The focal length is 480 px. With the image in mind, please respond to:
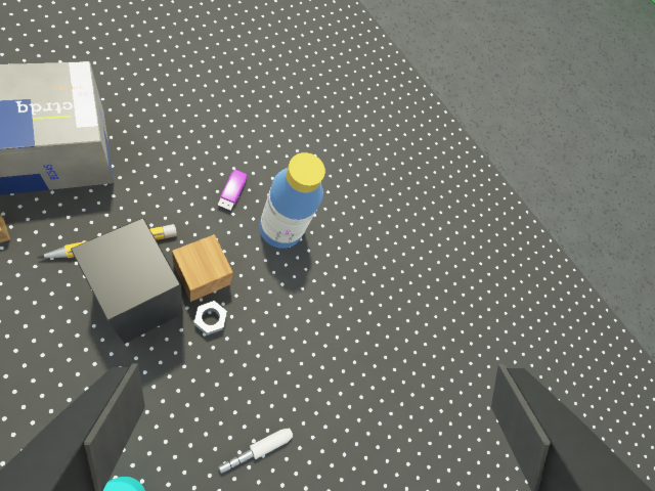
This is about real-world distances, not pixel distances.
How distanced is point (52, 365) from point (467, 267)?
0.420 m

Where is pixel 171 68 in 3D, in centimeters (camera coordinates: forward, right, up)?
(53.5, -17.4, 19.8)

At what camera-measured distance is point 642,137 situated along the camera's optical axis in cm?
185.0

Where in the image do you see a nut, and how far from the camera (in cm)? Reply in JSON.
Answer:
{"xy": [215, 309], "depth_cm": 44.2}

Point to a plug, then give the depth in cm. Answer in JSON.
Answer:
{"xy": [260, 448], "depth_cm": 41.0}

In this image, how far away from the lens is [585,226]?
161.6cm

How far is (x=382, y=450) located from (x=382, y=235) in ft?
0.715

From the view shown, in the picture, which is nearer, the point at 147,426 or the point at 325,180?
the point at 147,426

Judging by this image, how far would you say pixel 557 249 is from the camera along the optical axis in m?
0.584

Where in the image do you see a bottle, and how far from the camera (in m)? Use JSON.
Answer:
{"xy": [293, 201], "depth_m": 0.405}

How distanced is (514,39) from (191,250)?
184.9 cm

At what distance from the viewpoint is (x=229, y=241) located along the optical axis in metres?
0.481

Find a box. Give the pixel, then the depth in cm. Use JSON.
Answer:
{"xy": [130, 279], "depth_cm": 34.9}

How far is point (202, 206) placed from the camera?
487 mm

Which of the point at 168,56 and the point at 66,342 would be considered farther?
the point at 168,56

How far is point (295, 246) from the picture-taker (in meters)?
0.497

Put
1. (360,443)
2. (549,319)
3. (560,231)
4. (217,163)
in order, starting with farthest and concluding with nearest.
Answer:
(560,231), (549,319), (217,163), (360,443)

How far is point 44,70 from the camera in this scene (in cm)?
41.2

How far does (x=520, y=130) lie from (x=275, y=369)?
153.8 cm

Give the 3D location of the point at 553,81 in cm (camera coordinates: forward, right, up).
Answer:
(183.3, 86.2, 62.8)

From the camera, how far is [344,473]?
432 mm

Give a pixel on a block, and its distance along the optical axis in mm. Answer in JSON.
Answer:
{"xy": [202, 267], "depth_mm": 424}
